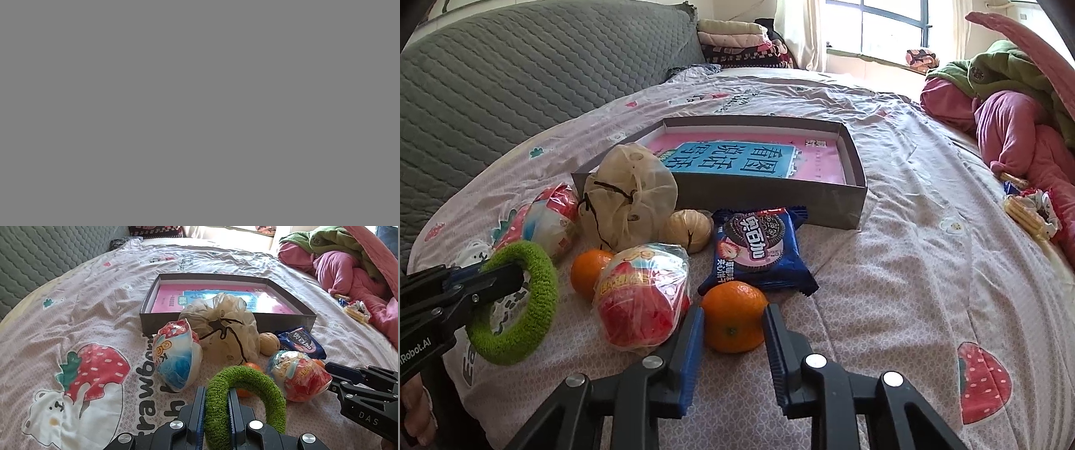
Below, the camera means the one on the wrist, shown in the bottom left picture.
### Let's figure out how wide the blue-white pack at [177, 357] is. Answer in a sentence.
The physical width of the blue-white pack at [177, 357] comes out to 2.0 inches.

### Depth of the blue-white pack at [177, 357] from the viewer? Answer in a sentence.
Along the camera's viewing axis, the blue-white pack at [177, 357] is 5.7 inches out.

